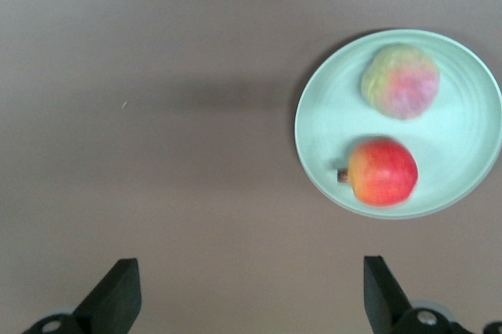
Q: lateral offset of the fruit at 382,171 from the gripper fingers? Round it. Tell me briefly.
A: Roughly 5 in right.
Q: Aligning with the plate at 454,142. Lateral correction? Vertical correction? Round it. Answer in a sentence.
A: You'd go 9 in right and 0 in up.
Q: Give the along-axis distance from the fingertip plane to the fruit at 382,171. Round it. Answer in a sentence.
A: It's 9 in.
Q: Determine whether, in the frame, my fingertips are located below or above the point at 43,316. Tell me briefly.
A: In the frame, the fingertips are above the point at 43,316.
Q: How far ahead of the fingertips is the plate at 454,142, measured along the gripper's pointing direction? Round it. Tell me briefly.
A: 11 in.
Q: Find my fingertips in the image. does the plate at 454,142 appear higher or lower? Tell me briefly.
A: The plate at 454,142 is higher in the image.
